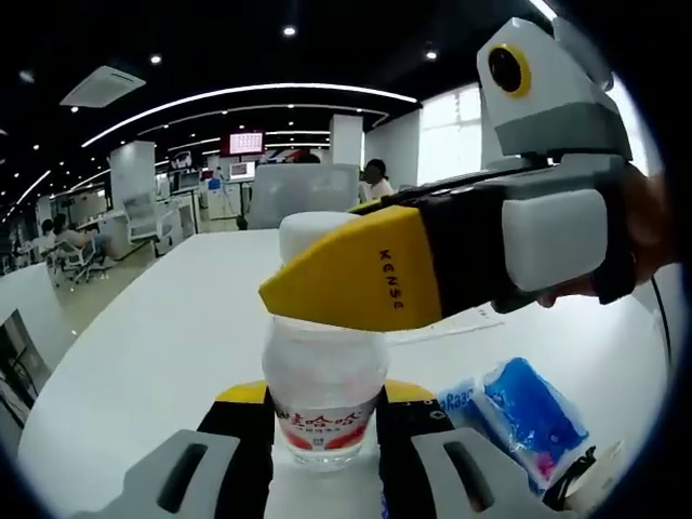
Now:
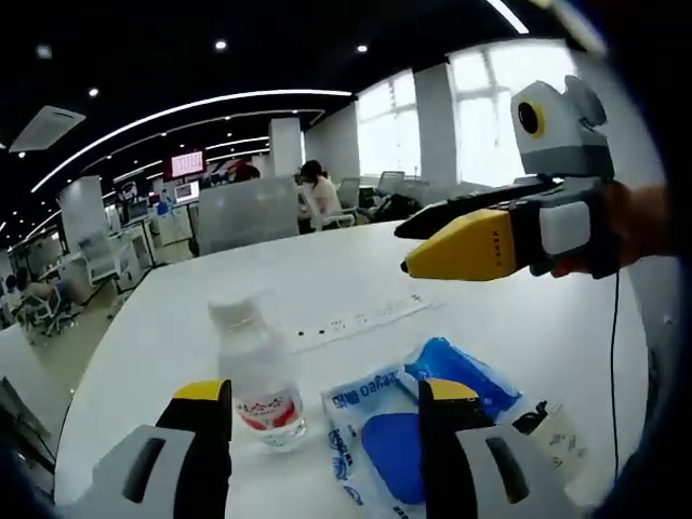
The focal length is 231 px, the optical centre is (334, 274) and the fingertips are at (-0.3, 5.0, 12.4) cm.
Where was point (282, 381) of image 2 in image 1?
[370, 390]
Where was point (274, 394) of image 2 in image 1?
[353, 407]
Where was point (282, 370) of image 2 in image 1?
[372, 375]
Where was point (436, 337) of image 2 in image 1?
[518, 357]
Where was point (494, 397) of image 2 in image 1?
[563, 434]
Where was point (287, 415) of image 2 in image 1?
[352, 436]
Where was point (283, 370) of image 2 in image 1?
[374, 376]
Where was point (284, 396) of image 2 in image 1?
[364, 411]
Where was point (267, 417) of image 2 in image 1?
[323, 436]
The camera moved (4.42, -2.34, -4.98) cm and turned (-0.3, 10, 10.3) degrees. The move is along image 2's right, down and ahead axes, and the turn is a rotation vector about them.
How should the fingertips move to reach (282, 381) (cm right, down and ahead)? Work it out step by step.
Match in image 1: (370, 390)
Lens distortion: too large to triangulate
Estimated depth ≈ 14.9 cm
Right of the camera ≈ -3.7 cm
Down from the camera ≈ 7.6 cm
Offset = (right, down, depth) - fingertips = (-3.7, 7.6, 14.9) - (-0.3, 5.0, 12.4) = (-3.4, 2.6, 2.5) cm
Is that point where the fingertips would close? no
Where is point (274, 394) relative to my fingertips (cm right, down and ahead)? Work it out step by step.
Match in image 1: (353, 407)
Lens distortion: too large to triangulate
Estimated depth ≈ 14.4 cm
Right of the camera ≈ -4.3 cm
Down from the camera ≈ 8.5 cm
Offset = (right, down, depth) - fingertips = (-4.3, 8.5, 14.4) - (-0.3, 5.0, 12.4) = (-4.0, 3.5, 2.0) cm
Is that point where the fingertips would close? no
